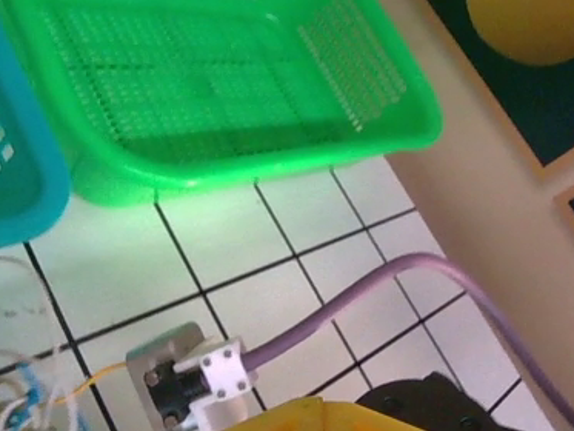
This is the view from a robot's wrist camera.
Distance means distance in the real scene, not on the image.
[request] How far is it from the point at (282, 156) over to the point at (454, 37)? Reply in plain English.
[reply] The actual distance between the point at (282, 156) and the point at (454, 37) is close to 346 millimeters.
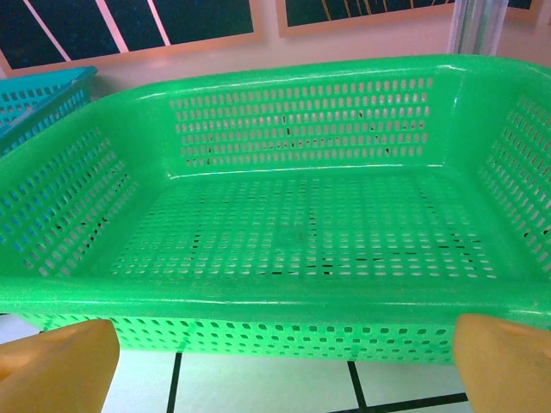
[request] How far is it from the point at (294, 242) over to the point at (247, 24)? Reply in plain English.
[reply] The actual distance between the point at (294, 242) and the point at (247, 24) is close to 298 millimeters.
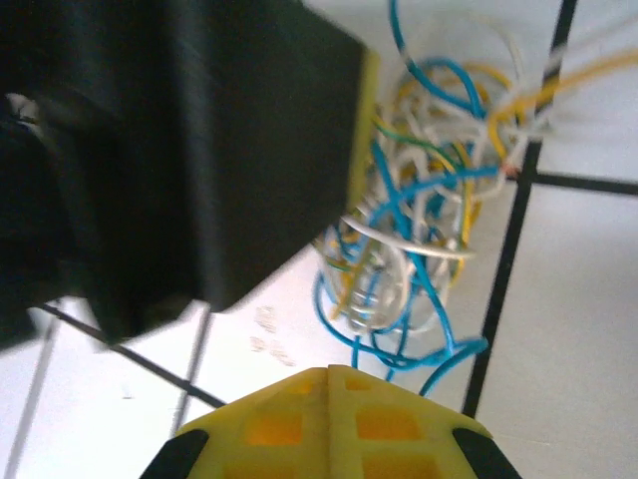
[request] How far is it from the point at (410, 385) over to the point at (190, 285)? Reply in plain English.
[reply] The actual distance between the point at (410, 385) and the point at (190, 285) is close to 73 millimeters.
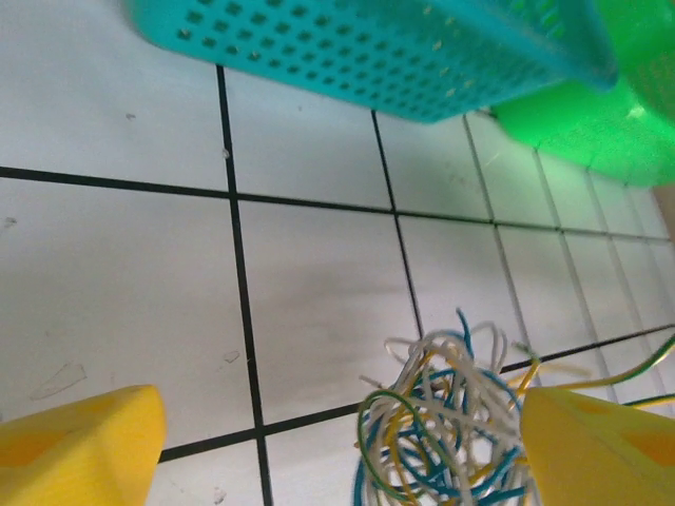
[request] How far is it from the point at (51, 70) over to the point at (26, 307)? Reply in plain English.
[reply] The actual distance between the point at (51, 70) and the point at (26, 307) is close to 92 millimeters.
